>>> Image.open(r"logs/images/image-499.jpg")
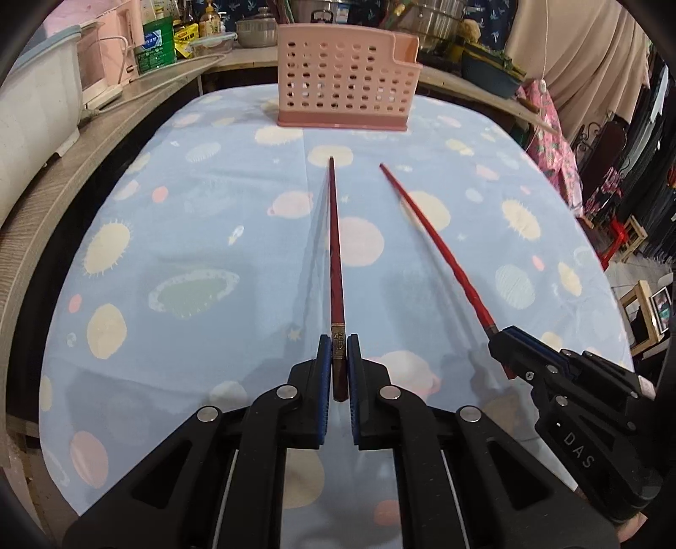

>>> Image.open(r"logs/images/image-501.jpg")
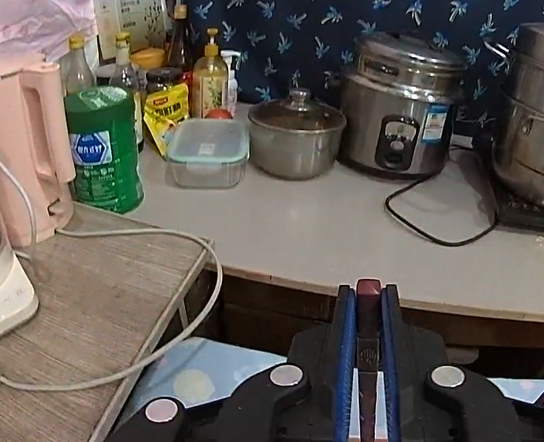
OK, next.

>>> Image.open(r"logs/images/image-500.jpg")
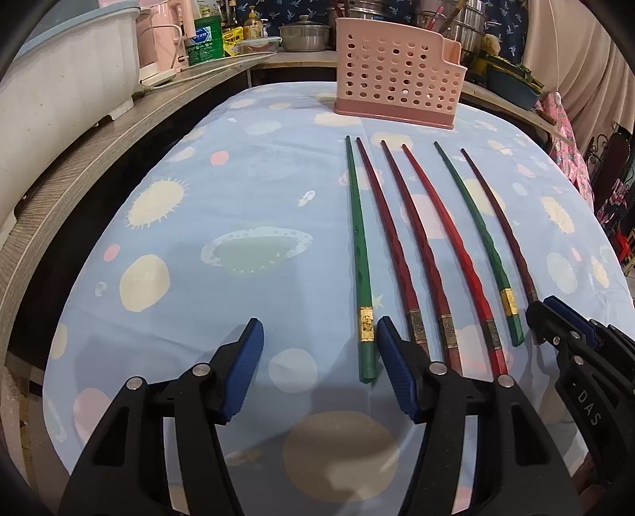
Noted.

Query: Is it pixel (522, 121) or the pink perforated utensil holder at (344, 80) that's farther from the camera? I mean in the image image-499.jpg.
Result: pixel (522, 121)
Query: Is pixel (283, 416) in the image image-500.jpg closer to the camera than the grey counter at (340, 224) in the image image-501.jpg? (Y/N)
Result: Y
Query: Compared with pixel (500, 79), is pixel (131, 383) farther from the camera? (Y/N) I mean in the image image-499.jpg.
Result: N
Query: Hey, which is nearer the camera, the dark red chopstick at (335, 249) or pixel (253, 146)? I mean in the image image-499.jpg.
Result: dark red chopstick at (335, 249)
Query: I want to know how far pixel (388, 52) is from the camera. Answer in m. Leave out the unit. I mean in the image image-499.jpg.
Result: 0.221
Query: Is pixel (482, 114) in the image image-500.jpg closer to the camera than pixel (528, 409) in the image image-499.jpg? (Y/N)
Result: N
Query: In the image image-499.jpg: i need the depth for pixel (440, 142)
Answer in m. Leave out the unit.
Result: 0.321
